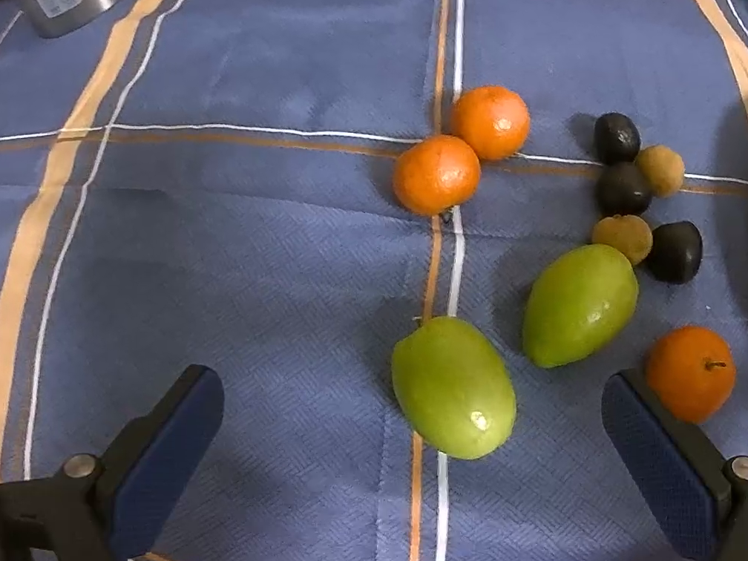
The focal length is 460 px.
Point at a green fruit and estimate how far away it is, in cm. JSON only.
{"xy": [452, 384], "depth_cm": 14.0}
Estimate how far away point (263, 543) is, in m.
0.142
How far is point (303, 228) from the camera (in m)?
0.197
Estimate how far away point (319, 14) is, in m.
0.256
